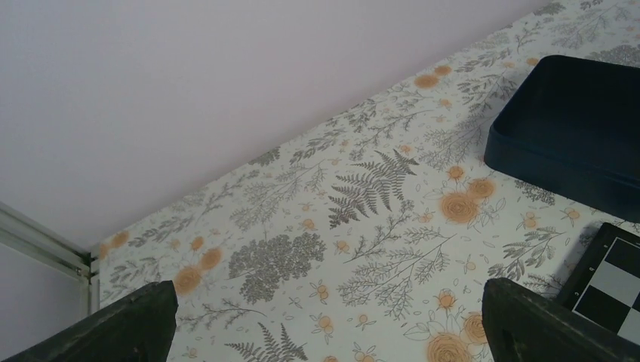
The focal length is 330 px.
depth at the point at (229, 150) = 54 centimeters.
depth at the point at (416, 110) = 53 centimeters.
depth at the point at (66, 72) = 37 centimeters.
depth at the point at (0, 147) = 39 centimeters.
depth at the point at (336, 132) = 54 centimeters.
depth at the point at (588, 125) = 44 centimeters.
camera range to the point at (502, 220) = 38 centimeters.
